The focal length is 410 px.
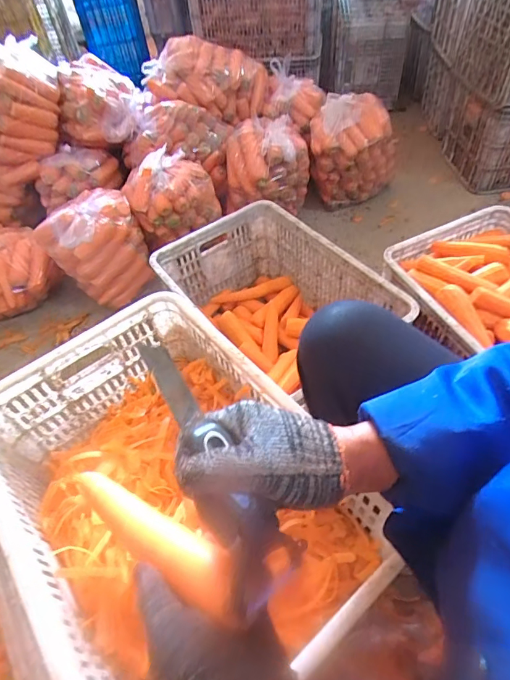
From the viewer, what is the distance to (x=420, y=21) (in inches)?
75.35

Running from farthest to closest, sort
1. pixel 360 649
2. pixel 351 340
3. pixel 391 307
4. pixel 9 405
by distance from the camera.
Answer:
pixel 391 307 > pixel 9 405 > pixel 360 649 > pixel 351 340

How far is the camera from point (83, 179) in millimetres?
1318

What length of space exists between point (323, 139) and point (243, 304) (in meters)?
0.609

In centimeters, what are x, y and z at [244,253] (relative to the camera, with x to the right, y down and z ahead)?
(-3.0, -23.8, 113.3)

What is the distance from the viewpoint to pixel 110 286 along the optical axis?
1206mm

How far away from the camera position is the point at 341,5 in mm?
2293

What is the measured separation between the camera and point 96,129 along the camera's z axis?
138.2 cm

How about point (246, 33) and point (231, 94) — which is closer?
point (231, 94)

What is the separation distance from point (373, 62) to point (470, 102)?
943 mm

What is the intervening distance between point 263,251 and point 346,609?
910 mm

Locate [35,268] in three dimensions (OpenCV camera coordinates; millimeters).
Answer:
(-658, -216, 1231)

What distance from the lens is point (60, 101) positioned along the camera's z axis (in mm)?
1325

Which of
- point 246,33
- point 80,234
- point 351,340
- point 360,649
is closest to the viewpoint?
point 351,340

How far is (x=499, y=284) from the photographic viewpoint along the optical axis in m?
0.812

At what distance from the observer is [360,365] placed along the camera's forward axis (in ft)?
1.530

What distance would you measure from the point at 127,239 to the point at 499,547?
1.124 metres

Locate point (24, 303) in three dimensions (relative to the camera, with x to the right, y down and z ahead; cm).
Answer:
(-70.8, -11.1, 126.1)

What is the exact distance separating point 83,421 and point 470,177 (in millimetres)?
1518

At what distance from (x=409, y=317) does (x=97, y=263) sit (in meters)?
0.812

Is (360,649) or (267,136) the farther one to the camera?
(267,136)

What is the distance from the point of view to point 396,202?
1.436 m

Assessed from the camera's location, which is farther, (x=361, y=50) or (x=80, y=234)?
(x=361, y=50)
